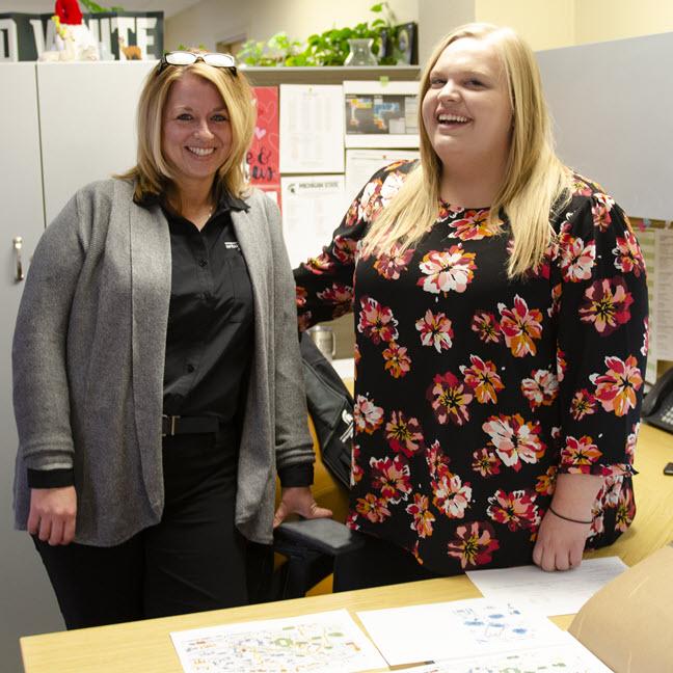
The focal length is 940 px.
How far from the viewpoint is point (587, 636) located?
1.40 m

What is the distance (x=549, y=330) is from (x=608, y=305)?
0.34 ft

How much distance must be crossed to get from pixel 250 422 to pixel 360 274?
38cm

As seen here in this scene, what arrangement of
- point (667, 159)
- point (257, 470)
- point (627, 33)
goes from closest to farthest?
1. point (257, 470)
2. point (667, 159)
3. point (627, 33)

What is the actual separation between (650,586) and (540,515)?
32 cm

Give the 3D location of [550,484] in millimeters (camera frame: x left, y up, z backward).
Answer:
(-377, -260, -1651)

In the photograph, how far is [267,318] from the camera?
186 cm

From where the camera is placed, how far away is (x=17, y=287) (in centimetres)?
276

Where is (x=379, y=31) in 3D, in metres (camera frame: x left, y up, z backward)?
(-0.15, 1.09, -3.35)

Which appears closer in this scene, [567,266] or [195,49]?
[567,266]

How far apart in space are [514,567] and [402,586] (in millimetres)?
213

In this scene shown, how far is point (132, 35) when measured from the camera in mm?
2879

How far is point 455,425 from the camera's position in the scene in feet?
5.42

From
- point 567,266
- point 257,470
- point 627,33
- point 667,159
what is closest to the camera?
point 567,266

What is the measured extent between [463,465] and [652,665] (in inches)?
19.3

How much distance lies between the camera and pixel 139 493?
1.79m

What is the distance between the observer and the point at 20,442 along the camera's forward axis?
1772mm

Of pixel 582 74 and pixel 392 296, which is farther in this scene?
pixel 582 74

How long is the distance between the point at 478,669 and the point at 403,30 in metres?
2.51

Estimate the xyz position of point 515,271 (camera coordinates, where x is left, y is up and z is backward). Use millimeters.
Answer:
(-298, 108, -1562)

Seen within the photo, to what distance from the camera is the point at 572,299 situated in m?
1.56

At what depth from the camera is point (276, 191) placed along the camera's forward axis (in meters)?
3.18
